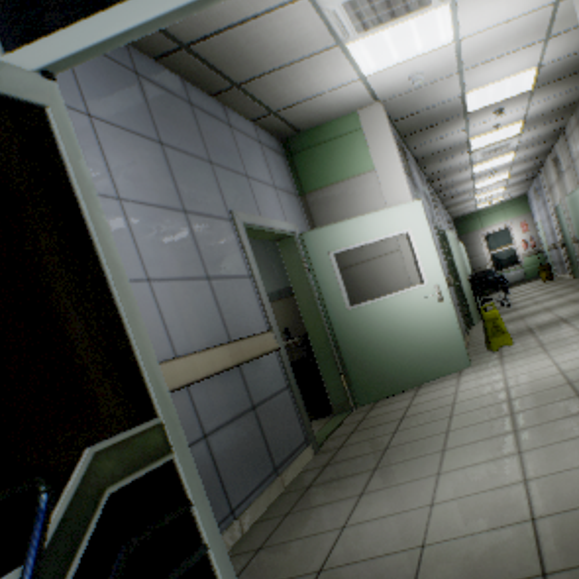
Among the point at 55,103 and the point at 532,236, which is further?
the point at 532,236

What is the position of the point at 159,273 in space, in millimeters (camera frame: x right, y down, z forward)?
(-754, -71, 4041)

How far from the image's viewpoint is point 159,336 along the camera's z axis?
3.77 m

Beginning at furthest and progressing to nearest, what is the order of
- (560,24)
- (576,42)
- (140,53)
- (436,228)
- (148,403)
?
(436,228) → (576,42) → (560,24) → (140,53) → (148,403)

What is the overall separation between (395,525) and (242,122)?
4.75m

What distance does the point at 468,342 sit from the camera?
32.9 ft

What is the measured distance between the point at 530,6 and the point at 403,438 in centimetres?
426

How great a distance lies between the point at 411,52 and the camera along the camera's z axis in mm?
6306

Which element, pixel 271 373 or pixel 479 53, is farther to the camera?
pixel 479 53

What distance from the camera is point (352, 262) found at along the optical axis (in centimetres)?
775

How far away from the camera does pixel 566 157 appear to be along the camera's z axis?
13.4 m

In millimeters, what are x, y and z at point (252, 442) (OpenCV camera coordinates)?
(-243, 1078, 4377)

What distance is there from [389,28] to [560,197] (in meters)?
11.8

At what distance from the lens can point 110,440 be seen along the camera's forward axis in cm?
169

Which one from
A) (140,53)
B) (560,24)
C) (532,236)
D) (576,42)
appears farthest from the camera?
(532,236)

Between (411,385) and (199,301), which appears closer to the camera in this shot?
(199,301)

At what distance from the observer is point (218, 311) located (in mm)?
4629

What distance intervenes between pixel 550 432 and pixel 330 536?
151 centimetres

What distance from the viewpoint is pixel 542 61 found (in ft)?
25.5

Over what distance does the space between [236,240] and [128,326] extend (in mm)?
3549

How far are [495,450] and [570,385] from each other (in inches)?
54.2

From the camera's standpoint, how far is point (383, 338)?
7.03 meters

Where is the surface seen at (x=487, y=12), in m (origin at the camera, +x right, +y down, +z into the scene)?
(1.84, -2.51, 5.87)
